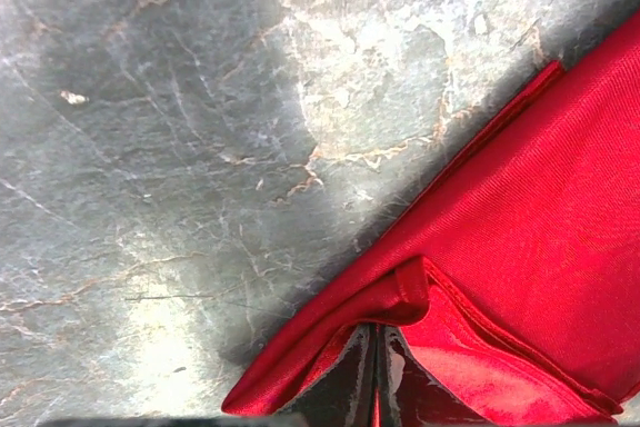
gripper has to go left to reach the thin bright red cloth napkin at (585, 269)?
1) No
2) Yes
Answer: 1
